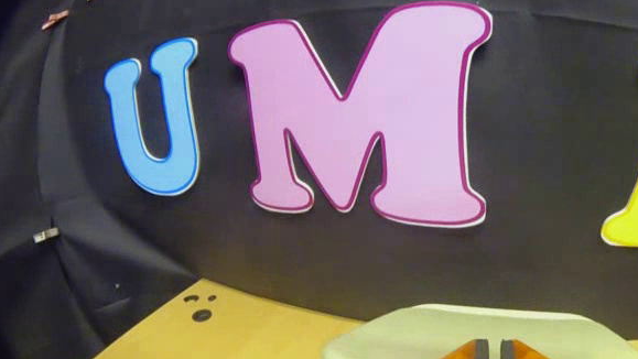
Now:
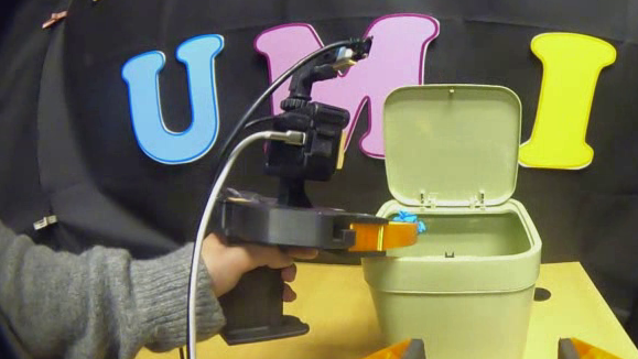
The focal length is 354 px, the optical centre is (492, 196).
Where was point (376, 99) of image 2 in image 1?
[392, 137]
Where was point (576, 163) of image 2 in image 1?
out of view
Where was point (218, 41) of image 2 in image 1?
[191, 46]
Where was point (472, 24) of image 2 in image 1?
[546, 22]
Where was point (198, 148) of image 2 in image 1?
[181, 179]
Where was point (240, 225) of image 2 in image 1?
moved
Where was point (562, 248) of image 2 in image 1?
[636, 326]
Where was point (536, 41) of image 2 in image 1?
out of view
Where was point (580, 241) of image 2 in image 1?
out of view
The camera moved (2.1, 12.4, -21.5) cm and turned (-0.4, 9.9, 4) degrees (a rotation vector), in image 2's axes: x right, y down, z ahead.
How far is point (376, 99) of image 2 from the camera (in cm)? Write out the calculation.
Match in image 1: (392, 137)
Lens distortion: too large to triangulate
Depth by eye ~ 57.5 cm
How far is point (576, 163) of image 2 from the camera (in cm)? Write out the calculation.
Match in image 1: out of view, so can't triangulate
Depth by eye ~ 67.9 cm
